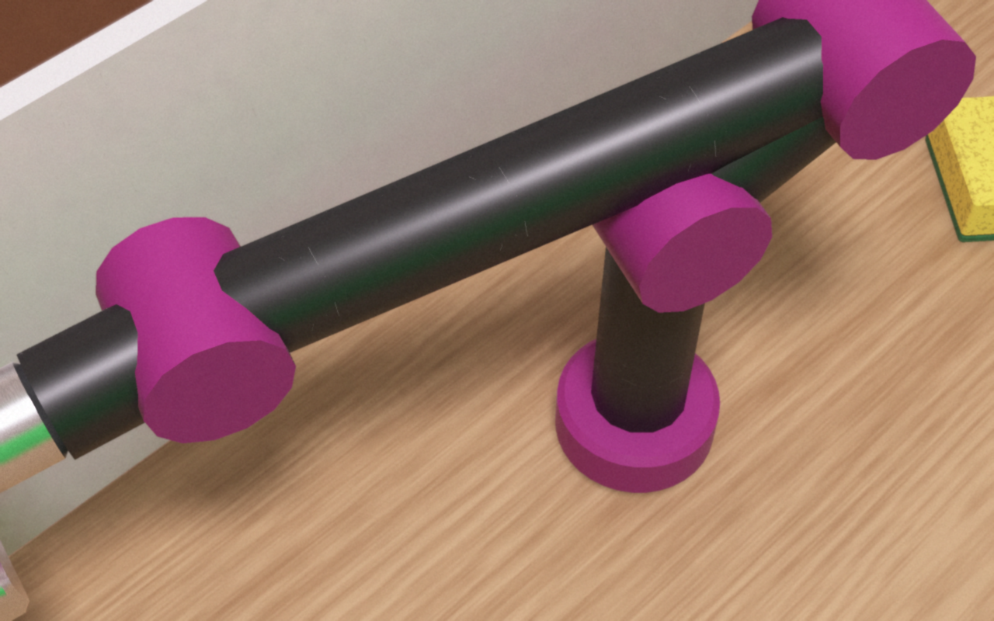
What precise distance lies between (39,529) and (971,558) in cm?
61.3

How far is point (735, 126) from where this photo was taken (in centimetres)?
63.2

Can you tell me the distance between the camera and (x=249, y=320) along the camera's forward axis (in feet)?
2.048

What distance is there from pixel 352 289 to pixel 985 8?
606 mm

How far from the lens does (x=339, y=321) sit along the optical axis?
64.1cm

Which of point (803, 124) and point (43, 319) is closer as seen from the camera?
point (803, 124)

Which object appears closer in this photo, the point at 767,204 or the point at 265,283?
the point at 265,283

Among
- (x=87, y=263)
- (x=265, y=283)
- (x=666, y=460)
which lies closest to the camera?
(x=265, y=283)

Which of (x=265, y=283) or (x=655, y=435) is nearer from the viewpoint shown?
(x=265, y=283)

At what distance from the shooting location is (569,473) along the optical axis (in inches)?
32.24

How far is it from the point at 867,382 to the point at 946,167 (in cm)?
16.4

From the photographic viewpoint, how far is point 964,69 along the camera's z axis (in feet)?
2.085

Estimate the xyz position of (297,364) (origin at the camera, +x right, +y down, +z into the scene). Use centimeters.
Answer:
(-11.5, 3.1, 86.1)

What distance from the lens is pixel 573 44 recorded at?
1.144m

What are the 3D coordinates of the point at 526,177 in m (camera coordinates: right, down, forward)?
(0.012, -0.056, 0.629)

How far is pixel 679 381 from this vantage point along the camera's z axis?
0.763 meters

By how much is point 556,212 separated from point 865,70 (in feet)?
0.458

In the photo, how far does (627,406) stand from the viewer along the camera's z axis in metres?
0.776

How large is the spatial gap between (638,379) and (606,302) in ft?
0.160

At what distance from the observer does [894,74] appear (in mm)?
616

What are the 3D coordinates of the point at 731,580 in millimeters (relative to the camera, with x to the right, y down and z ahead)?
(122, 141, 781)

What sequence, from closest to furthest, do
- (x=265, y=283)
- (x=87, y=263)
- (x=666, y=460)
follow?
(x=265, y=283) < (x=666, y=460) < (x=87, y=263)

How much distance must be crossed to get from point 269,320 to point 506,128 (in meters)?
0.548
